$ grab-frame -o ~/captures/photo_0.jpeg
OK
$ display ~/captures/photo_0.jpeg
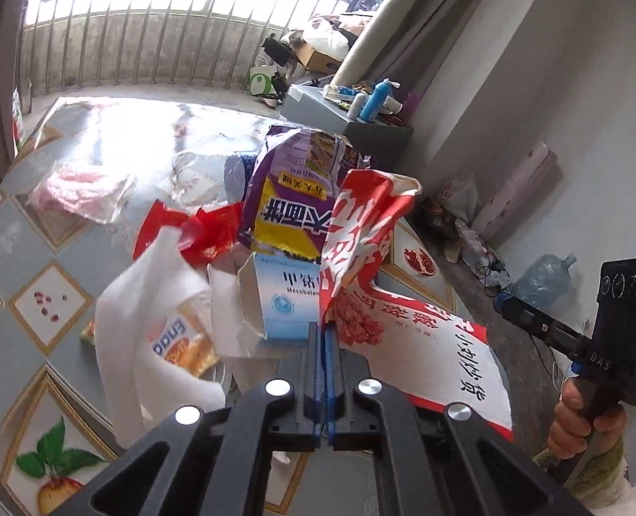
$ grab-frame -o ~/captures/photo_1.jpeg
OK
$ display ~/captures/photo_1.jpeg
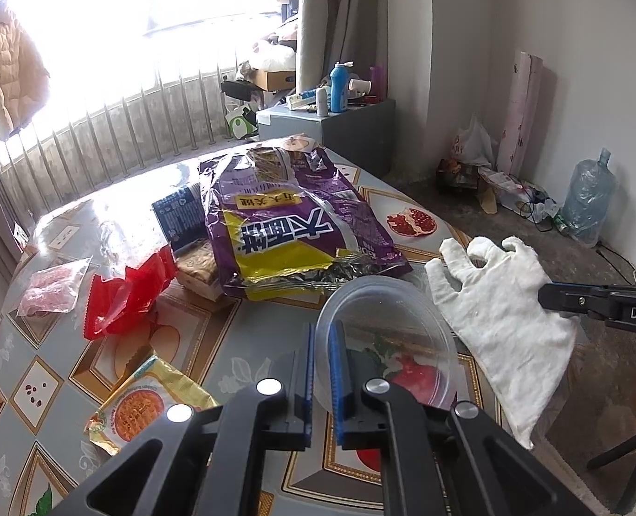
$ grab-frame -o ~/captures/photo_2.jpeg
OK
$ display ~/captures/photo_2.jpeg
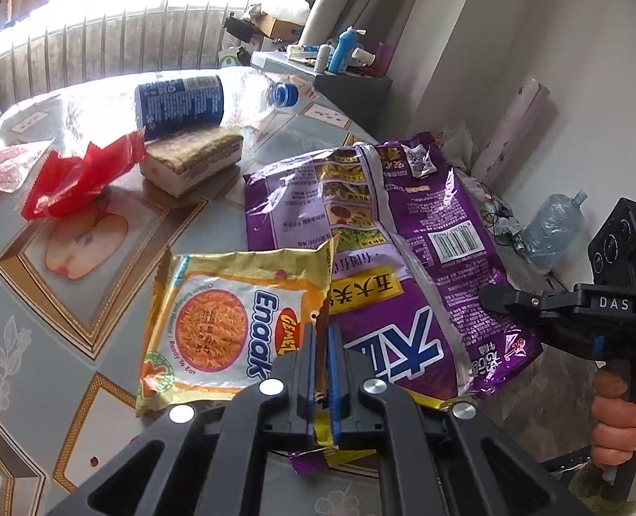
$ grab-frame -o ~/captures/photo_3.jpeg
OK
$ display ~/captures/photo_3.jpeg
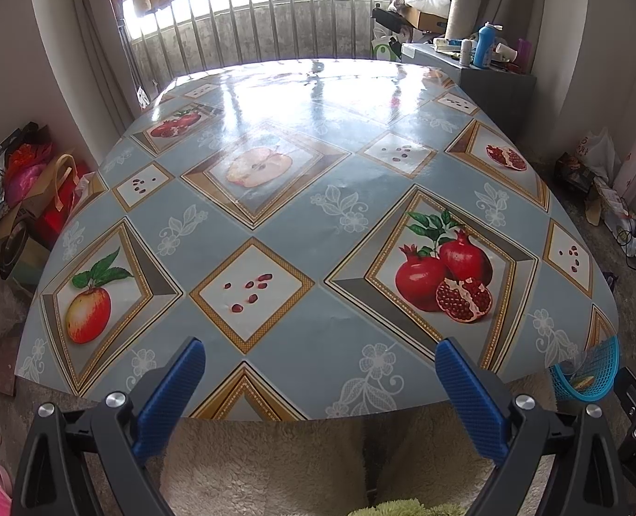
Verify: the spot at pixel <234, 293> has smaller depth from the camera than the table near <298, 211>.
Yes
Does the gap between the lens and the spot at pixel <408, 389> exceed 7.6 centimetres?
Yes
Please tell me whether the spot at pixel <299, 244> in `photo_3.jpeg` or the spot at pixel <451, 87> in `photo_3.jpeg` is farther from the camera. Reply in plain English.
The spot at pixel <451, 87> in `photo_3.jpeg` is deeper.
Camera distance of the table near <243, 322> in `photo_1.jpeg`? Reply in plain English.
I'd say 21.7 centimetres.
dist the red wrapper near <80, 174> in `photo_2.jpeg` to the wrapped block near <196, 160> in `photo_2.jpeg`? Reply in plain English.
About 9.7 centimetres.
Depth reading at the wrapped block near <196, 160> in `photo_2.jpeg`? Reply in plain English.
18.7 centimetres, roughly.
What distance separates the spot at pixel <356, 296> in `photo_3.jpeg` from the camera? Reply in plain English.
Maybe 19.1 centimetres.
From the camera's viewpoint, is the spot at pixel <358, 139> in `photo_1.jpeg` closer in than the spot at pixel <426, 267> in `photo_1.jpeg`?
No
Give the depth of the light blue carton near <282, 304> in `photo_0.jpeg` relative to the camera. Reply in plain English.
19.6 centimetres from the camera.
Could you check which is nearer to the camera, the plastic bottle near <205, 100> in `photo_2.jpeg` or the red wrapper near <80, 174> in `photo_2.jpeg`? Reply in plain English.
the red wrapper
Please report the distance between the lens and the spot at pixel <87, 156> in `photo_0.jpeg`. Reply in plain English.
Looks like 27.4 centimetres.
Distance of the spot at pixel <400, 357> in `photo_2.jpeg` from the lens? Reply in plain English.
About 13.4 centimetres from the camera.
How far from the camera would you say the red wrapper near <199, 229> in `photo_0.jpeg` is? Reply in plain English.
It's about 24.6 centimetres away.
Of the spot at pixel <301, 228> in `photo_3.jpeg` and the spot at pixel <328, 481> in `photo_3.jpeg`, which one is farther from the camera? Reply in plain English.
It would be the spot at pixel <301, 228> in `photo_3.jpeg`.
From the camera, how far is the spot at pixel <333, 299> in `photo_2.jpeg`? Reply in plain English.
Approximately 14.8 centimetres.
